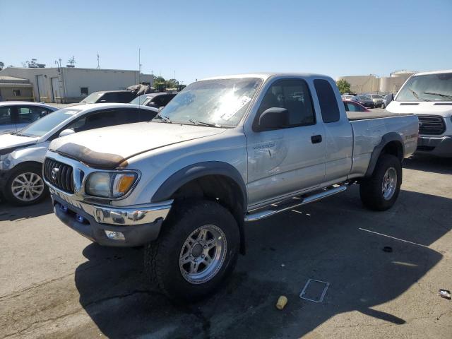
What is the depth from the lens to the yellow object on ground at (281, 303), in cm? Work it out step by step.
Edge pixels: (284, 295), (279, 309)
Physical size across the line of sight ≈ 13.2 cm
Size in pixels = √((284 − 279)² + (309 − 295)²) = 15 px
Focal length ≈ 360 px
Depth = focal length × physical size ÷ size in pixels = 360 × 13.2 ÷ 15 = 316.8 cm
